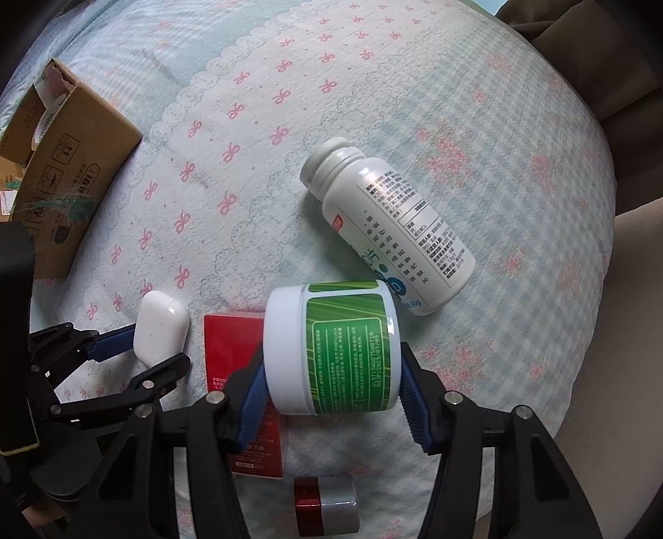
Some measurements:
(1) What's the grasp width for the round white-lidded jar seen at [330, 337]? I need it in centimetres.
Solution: 5.5cm
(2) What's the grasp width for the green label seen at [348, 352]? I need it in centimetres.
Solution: 3.2cm
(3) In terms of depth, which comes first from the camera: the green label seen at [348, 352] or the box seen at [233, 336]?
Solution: the green label
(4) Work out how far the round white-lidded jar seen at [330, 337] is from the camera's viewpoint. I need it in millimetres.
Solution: 97mm
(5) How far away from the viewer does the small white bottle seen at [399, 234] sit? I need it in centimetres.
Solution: 11.6cm
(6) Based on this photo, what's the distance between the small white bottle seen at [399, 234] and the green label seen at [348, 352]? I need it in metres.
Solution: 0.060m
